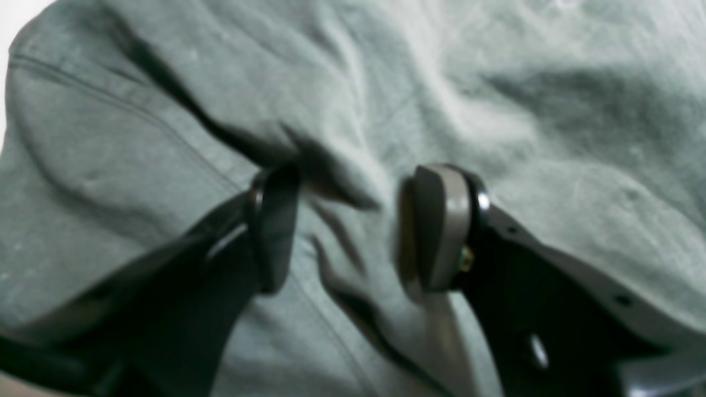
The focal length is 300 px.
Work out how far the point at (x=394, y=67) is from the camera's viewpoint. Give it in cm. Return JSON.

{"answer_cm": 12.4}

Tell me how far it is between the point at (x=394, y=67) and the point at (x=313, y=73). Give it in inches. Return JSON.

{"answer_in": 1.3}

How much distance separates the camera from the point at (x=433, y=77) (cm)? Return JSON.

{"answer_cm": 12.6}

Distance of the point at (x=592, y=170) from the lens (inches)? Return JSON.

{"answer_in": 5.1}

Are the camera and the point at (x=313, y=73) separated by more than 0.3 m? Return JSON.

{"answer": false}

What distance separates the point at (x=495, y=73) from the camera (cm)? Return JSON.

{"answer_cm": 12.9}

